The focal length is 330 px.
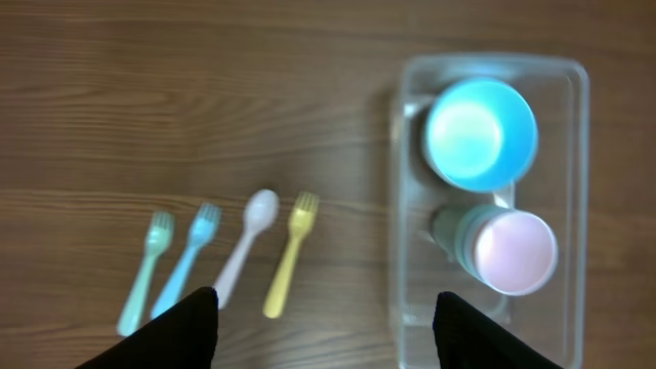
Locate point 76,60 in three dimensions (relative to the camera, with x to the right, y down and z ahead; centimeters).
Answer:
(-30.3, -15.0, 39.4)

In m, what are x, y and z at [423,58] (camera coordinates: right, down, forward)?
(0.116, -0.156, 0.408)

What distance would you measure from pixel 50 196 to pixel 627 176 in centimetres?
73.1

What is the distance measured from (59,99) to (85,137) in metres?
0.054

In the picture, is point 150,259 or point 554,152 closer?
point 150,259

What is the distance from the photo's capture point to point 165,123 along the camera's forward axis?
1.318 feet

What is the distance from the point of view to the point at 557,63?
0.427m

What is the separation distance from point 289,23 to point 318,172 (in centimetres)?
18.7

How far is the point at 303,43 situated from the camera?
409 millimetres

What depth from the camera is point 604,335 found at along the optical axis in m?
0.439

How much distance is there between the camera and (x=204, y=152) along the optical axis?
0.405 m

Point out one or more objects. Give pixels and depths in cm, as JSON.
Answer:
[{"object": "container", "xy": [397, 195], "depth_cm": 41.9}, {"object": "cup", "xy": [507, 251], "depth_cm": 29.5}, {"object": "green fork", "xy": [145, 271], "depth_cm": 40.1}, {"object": "blue bowl", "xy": [481, 134], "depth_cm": 40.6}]

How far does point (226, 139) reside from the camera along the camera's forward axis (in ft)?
1.332

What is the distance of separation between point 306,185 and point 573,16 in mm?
407

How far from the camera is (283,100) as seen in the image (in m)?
0.409

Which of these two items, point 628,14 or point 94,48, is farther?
point 628,14

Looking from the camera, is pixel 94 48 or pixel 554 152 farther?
pixel 554 152

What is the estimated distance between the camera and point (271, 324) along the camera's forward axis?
414 mm
